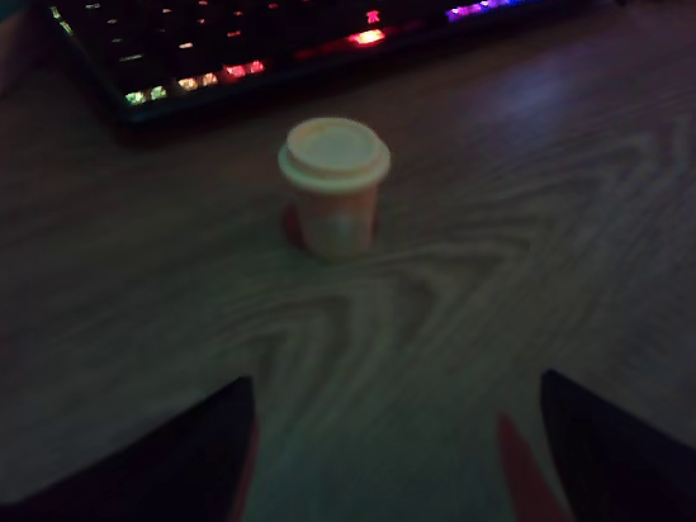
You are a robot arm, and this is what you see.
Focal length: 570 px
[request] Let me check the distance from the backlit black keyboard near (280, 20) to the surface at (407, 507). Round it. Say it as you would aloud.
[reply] Twenty-three centimetres
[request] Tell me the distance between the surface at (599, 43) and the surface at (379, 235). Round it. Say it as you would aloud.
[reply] Twenty-four centimetres
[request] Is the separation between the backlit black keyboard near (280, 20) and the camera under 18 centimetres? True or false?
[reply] False
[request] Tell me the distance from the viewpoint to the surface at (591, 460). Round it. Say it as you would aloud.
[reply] Ten centimetres
